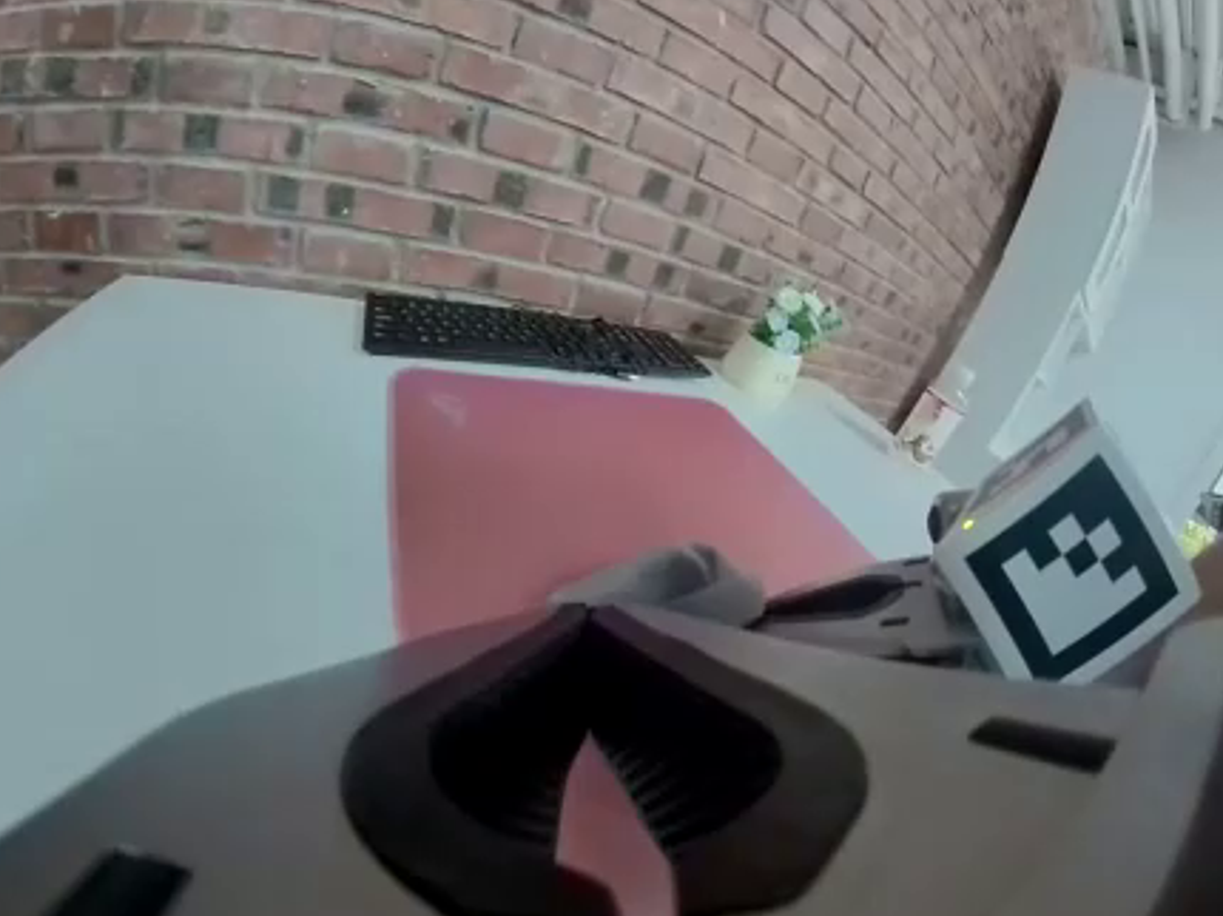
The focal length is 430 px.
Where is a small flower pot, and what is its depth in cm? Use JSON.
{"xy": [752, 365], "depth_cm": 62.6}
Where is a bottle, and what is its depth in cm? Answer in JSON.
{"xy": [937, 416], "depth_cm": 54.6}
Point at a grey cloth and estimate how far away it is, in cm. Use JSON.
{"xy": [684, 578], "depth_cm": 20.3}
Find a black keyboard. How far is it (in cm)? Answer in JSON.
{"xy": [405, 325], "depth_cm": 40.9}
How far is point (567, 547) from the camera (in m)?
0.259
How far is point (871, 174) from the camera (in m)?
0.670
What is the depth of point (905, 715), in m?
0.049
